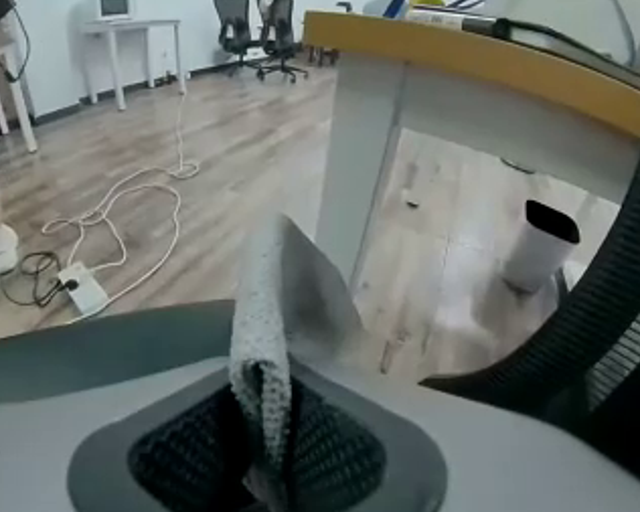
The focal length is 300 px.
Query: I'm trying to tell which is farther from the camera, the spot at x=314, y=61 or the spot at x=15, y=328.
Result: the spot at x=314, y=61
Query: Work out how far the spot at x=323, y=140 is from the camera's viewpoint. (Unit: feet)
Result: about 6.4ft
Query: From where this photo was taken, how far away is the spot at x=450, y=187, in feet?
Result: about 5.4ft
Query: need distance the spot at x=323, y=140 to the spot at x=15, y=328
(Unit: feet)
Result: about 6.3ft
